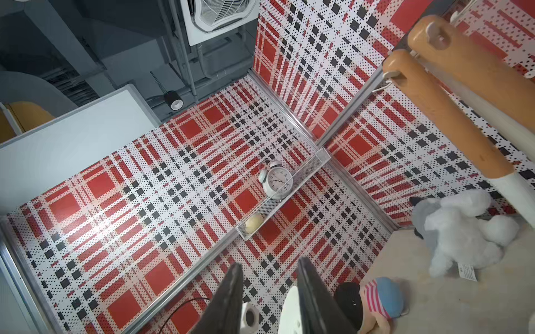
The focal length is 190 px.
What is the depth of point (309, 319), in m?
0.059
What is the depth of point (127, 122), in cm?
82.2
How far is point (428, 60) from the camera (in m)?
0.145
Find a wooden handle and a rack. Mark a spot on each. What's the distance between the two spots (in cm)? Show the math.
Wooden handle: at (415, 82), depth ≈ 15.6 cm
Rack: at (268, 205), depth ≈ 69.0 cm
Gap across the image ≈ 24.0 cm
Depth gap = 69.0 - 15.6 = 53.4 cm
Straight-line distance = √(gap across the image² + depth gap²) = √(24.0² + 53.4²) = 58.5 cm
